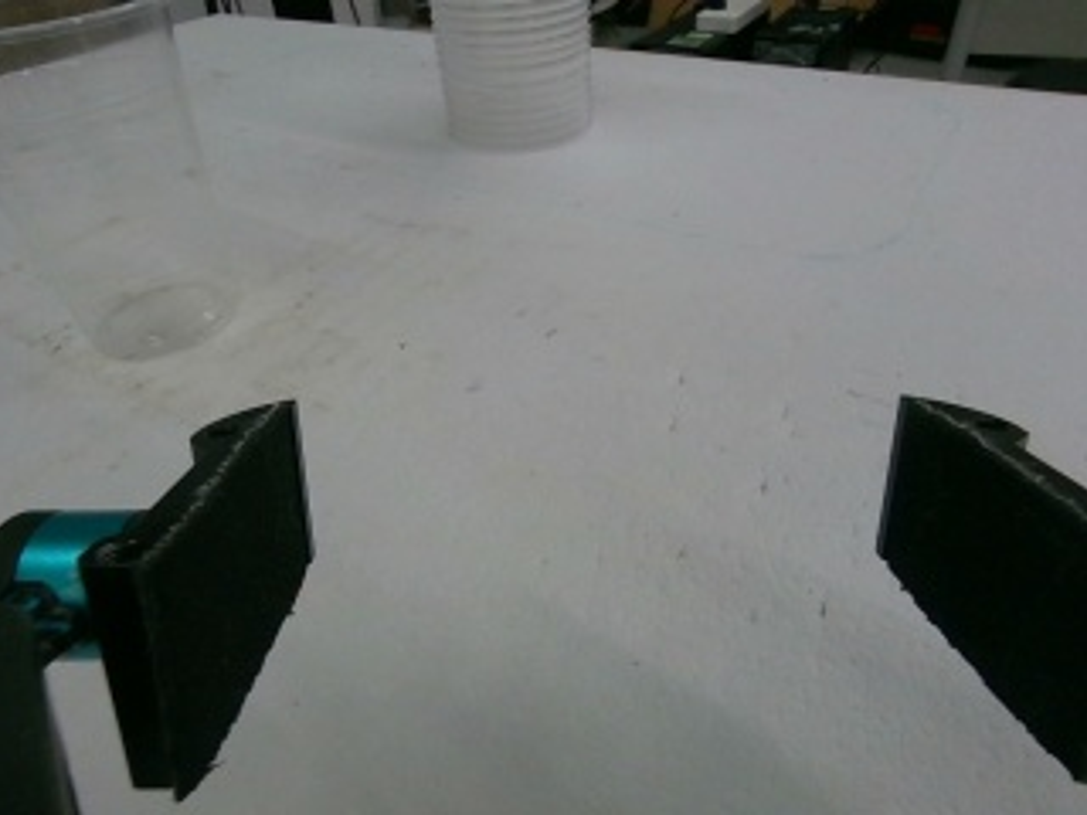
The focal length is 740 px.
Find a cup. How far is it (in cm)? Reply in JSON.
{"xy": [42, 76], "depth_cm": 17.1}
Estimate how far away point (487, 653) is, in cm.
14.0
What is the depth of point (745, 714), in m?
0.127
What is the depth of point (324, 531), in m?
0.166
